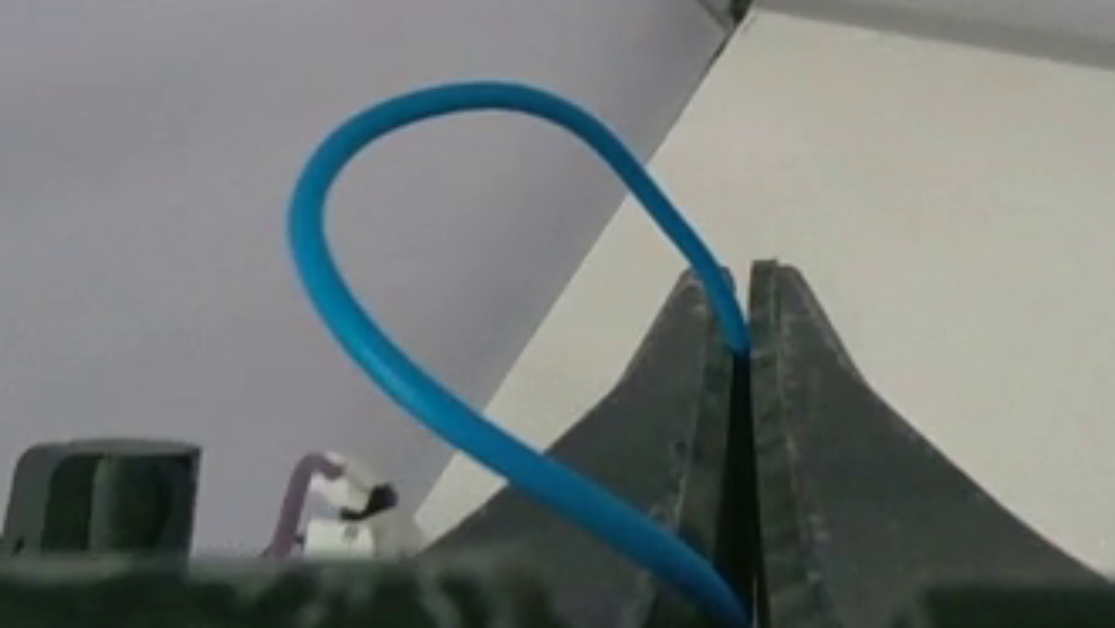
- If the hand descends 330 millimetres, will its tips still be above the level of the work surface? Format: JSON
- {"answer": true}
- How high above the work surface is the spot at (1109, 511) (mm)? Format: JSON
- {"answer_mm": 0}
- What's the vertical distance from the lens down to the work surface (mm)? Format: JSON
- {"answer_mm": 558}
